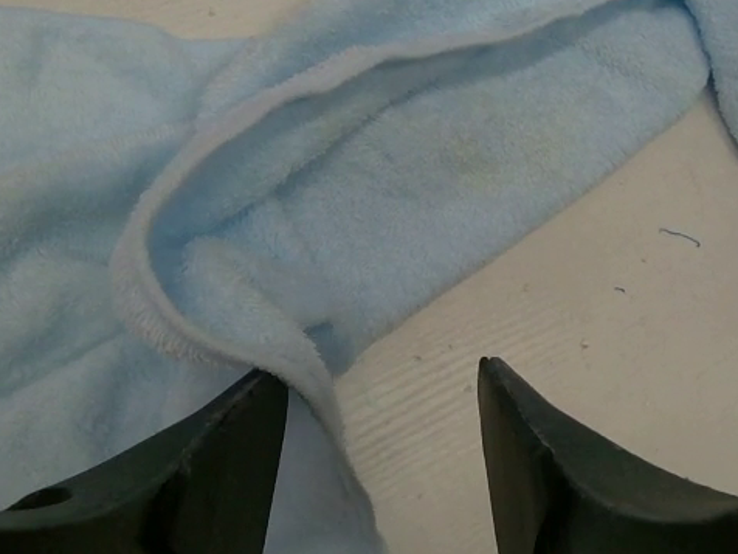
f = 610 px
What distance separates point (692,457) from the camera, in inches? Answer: 10.2 inches
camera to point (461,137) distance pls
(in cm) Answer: 24.3 centimetres
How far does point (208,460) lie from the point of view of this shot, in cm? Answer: 9.2 centimetres
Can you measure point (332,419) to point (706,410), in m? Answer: 0.176 metres
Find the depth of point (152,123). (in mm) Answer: 221 millimetres
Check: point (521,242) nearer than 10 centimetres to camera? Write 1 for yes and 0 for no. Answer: 0
